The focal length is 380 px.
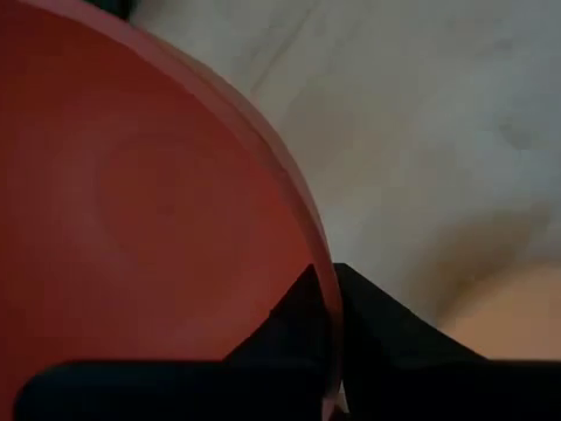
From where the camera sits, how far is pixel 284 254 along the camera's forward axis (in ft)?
0.386

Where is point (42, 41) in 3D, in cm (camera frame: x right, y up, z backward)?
(-6.2, 4.4, -10.0)

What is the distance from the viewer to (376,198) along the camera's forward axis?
0.782 feet

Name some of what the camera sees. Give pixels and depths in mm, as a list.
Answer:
- red-orange bowl [90, 199]: 135 mm

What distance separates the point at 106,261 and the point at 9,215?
0.035m

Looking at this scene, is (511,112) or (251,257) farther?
(511,112)

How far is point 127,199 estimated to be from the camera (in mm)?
134

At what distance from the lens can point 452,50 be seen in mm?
211

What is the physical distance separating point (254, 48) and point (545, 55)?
0.165m

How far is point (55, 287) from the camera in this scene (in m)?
0.140

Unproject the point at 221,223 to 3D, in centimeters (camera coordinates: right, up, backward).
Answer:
(-2.0, -0.5, -12.8)

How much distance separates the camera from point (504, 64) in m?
0.208

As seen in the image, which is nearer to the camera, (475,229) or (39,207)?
(39,207)

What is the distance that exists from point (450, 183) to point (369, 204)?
0.164 feet

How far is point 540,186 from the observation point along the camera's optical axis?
21.9 centimetres

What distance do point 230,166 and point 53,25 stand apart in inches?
2.26

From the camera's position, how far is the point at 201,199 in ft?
0.416

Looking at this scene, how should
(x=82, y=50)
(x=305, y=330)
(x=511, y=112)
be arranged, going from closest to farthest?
(x=305, y=330) < (x=82, y=50) < (x=511, y=112)
